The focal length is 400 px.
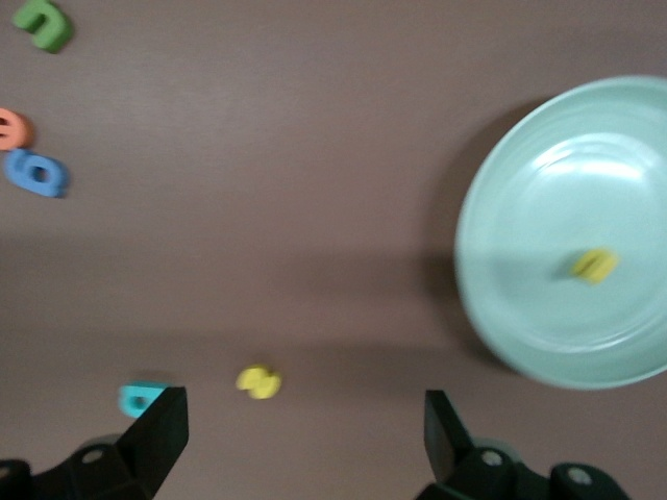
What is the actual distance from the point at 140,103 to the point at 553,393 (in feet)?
1.162

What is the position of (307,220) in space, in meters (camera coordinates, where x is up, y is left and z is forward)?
(0.021, 0.019, 0.273)

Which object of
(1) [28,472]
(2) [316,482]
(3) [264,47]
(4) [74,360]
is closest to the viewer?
(1) [28,472]

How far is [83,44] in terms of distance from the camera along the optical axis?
0.251m

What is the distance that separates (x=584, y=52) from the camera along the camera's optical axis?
260 mm

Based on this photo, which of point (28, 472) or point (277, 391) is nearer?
point (28, 472)

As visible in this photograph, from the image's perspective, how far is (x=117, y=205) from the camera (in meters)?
0.267

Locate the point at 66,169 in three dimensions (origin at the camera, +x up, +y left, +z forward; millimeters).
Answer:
(54, 177, 263)

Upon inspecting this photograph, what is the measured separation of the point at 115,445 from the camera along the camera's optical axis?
0.368 feet

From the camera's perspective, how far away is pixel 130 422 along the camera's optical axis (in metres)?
0.293

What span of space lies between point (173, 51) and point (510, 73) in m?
0.216

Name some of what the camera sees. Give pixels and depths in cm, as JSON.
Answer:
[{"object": "green plate", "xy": [522, 209], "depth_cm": 26.9}]

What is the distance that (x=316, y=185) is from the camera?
0.269 m

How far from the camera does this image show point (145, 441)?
0.116 meters

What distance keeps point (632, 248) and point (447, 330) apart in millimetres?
139

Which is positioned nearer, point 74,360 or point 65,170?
point 65,170

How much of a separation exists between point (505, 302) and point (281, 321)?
0.513 ft

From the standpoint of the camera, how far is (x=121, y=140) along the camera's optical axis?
0.856 ft
